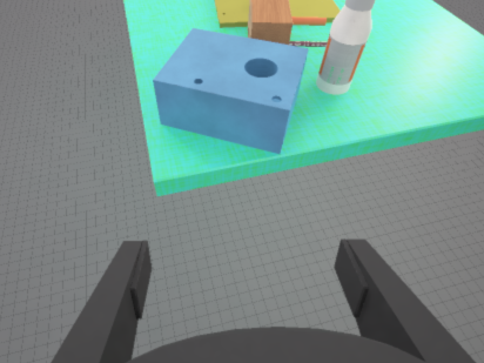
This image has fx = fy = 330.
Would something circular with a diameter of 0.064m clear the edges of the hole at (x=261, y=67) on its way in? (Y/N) N
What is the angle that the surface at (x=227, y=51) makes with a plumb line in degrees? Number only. 90
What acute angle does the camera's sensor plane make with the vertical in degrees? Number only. 53
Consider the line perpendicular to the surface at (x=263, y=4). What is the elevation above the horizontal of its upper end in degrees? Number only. 90
